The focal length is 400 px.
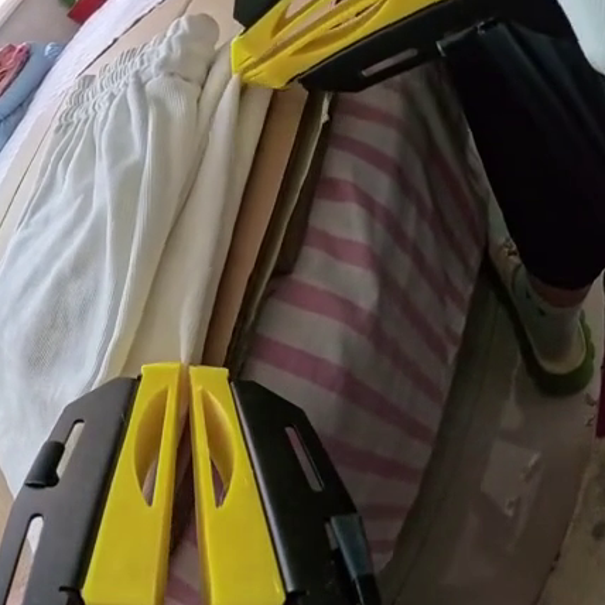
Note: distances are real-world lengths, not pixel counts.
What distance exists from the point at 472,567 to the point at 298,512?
83.5cm

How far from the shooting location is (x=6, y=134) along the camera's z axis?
1509 millimetres

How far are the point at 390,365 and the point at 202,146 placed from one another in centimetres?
21.2

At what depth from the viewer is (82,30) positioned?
1.51 m

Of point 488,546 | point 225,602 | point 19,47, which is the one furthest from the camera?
point 19,47

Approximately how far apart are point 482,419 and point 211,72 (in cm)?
80.1

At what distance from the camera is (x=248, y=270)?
242 mm

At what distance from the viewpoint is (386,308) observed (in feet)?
0.98

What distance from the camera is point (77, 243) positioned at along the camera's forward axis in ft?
0.90

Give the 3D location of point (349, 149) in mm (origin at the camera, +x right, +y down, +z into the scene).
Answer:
(41, -116, 304)

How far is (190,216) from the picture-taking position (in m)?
0.25

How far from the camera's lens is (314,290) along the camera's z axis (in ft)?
0.90

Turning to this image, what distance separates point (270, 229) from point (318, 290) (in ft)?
0.17

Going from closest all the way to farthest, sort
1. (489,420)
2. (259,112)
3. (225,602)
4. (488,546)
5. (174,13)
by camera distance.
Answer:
(225,602) → (259,112) → (174,13) → (488,546) → (489,420)

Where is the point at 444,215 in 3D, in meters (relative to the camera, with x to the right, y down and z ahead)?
(0.150, -0.090, 0.414)

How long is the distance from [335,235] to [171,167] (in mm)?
121

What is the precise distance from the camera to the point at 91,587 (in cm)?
4.9

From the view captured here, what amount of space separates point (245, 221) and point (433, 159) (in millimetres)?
222

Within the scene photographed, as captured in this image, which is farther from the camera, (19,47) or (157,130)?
(19,47)

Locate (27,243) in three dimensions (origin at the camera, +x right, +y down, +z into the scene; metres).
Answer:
(-0.293, -0.076, 0.365)

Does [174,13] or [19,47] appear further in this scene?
[19,47]

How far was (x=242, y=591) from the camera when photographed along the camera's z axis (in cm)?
5.7

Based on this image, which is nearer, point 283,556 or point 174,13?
point 283,556
